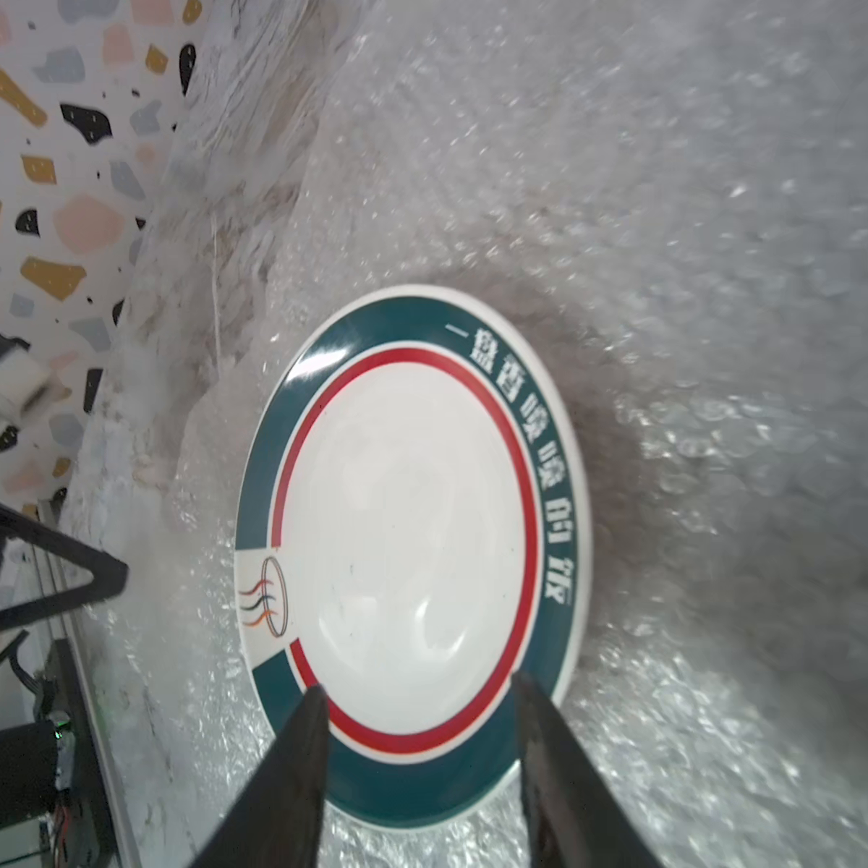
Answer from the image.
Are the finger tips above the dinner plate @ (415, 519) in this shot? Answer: No.
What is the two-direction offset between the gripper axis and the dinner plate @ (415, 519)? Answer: Shift 0.4 cm to the left and 2.4 cm down.
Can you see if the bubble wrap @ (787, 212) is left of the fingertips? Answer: no
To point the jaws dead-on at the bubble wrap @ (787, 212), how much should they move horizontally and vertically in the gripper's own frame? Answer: To center the bubble wrap @ (787, 212) on the tool axis, the gripper moves 9.5 cm to the right and 7.9 cm up.
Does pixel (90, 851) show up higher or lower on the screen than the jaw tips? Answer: In the image, pixel (90, 851) appears lower than the jaw tips.
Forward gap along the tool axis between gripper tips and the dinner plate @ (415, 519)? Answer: It's 9.0 cm.
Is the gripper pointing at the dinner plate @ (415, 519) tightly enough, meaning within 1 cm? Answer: no
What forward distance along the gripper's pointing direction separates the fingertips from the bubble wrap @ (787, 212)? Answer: I'd say 7.7 cm.
